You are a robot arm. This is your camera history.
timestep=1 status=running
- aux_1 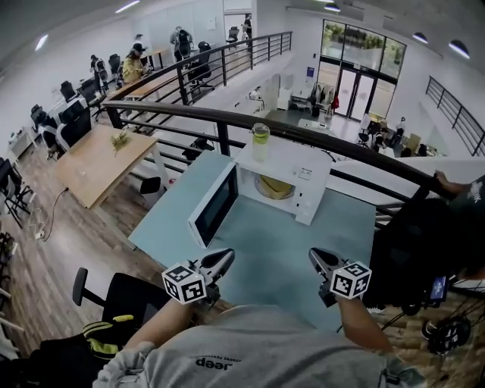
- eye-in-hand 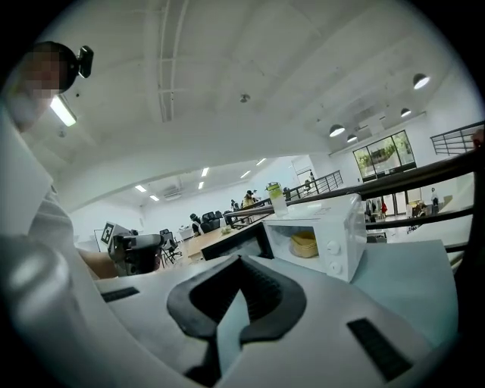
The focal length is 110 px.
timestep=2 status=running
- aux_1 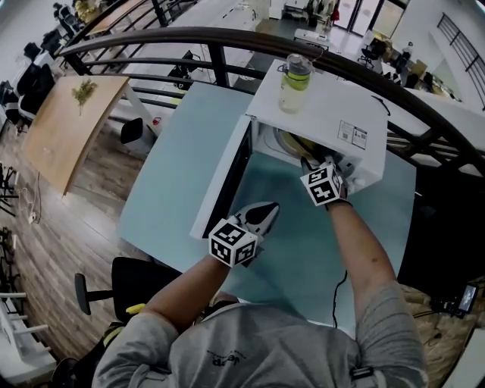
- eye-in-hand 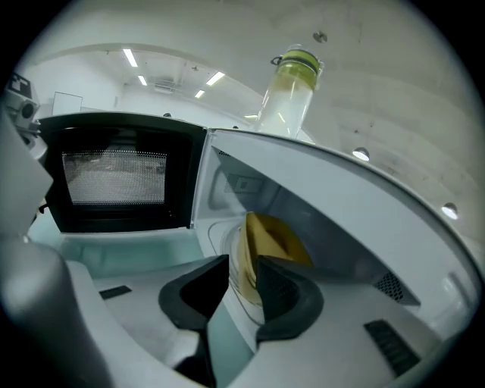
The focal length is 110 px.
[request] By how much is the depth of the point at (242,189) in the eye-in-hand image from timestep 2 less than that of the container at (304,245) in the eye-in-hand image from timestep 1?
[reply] 0.12 m
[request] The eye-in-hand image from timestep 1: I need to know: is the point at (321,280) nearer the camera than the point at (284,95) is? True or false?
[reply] True
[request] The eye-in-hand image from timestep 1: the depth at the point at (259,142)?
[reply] 2.94 m
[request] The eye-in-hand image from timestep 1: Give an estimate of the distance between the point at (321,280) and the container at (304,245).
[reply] 0.17 m
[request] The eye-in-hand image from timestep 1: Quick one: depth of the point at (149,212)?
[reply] 4.85 m
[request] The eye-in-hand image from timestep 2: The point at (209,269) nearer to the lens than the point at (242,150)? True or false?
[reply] True
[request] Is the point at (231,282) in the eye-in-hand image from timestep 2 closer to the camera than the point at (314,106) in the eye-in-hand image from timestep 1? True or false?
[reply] True
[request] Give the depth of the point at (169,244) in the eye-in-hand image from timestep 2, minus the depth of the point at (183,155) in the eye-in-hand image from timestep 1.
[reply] -1.87 m
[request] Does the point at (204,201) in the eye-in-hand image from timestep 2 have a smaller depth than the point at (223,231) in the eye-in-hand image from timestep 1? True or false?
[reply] True
